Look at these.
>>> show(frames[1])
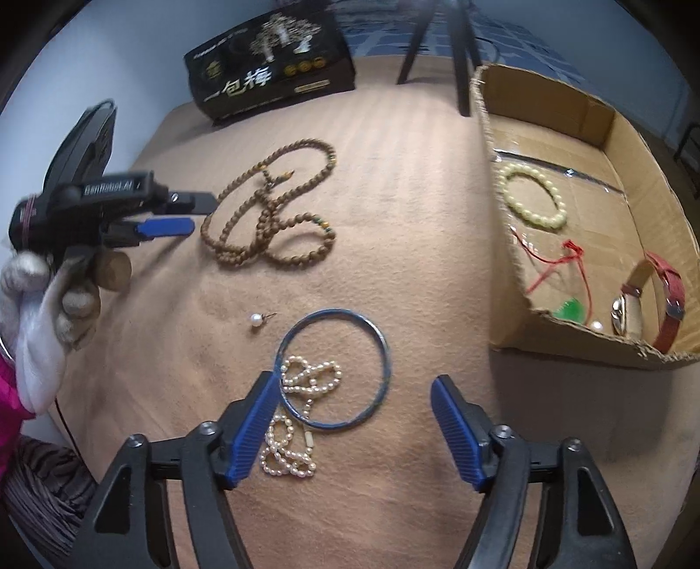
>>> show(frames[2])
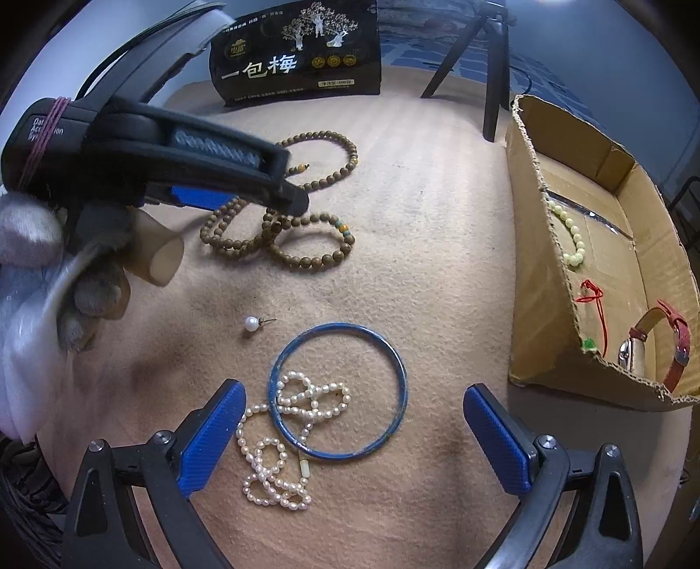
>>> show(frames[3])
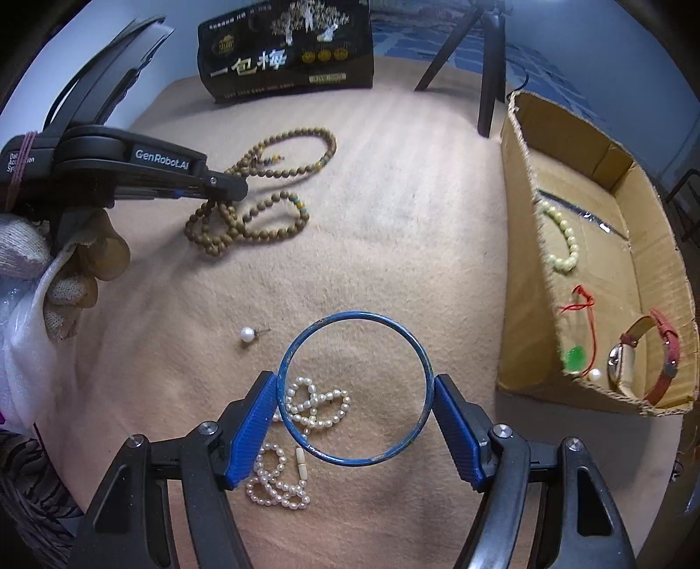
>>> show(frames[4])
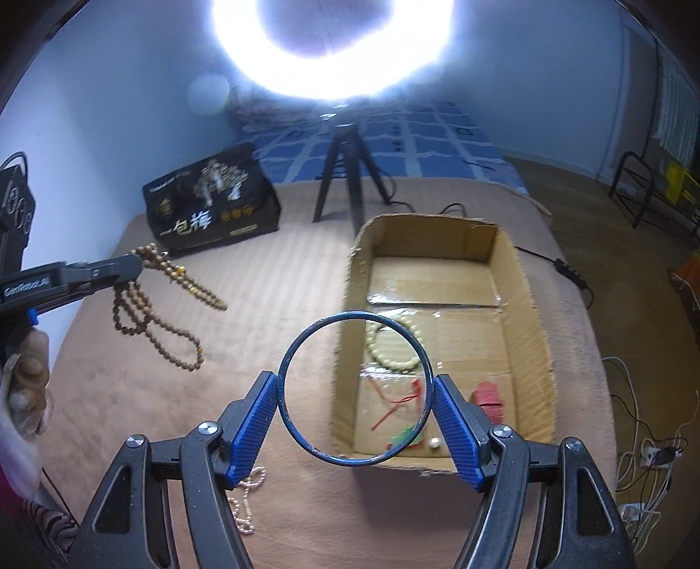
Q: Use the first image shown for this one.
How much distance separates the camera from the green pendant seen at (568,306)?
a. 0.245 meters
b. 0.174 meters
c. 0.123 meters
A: c. 0.123 meters
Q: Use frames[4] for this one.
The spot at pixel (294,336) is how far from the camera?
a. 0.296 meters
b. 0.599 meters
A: a. 0.296 meters
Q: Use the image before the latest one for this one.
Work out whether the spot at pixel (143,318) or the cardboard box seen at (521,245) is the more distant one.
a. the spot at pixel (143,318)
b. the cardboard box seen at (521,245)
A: a. the spot at pixel (143,318)
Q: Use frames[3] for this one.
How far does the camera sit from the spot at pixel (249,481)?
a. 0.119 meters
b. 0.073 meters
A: a. 0.119 meters
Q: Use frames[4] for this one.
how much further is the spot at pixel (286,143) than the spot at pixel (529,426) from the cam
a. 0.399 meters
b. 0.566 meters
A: b. 0.566 meters
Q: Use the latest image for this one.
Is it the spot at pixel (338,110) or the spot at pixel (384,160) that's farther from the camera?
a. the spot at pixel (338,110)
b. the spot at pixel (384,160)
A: b. the spot at pixel (384,160)
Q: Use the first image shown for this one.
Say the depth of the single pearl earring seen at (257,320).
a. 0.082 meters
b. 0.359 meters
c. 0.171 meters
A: c. 0.171 meters
